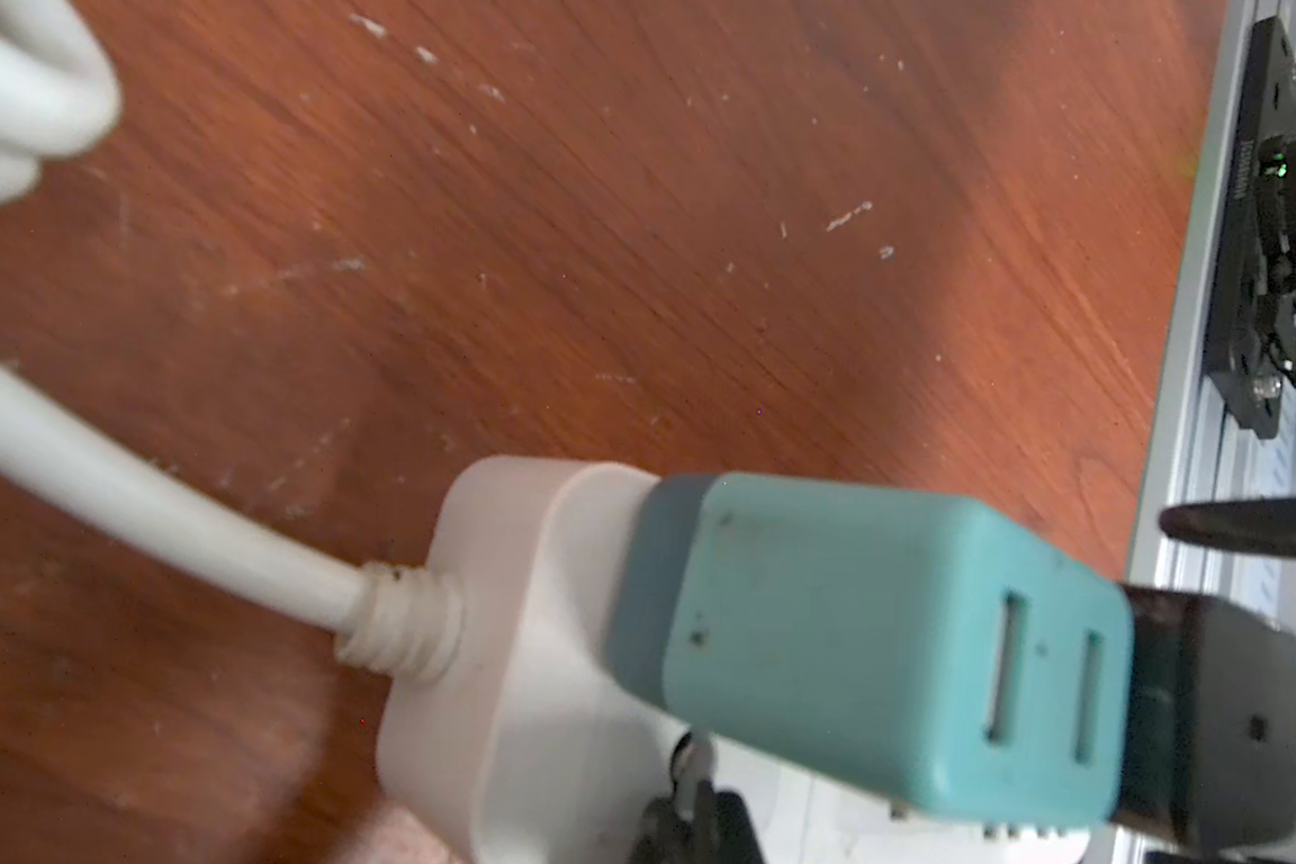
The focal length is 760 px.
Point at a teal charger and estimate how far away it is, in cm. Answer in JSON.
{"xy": [875, 632], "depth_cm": 6.7}
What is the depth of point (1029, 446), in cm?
22.0
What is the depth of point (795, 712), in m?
0.069
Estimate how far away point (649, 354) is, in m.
0.135
